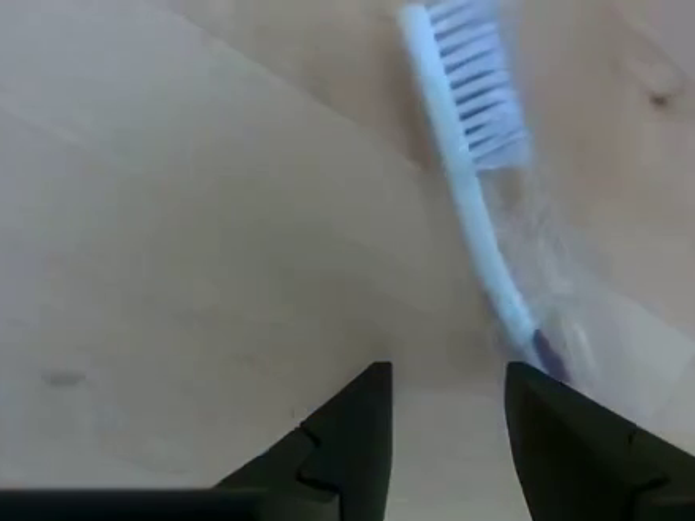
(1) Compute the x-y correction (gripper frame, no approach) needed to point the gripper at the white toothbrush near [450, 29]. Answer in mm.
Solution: left: 1 and up: 69
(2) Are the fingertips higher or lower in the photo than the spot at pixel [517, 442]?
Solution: higher
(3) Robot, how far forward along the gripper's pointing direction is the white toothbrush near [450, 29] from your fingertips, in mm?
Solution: 11
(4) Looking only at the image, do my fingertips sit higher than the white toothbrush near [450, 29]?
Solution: no
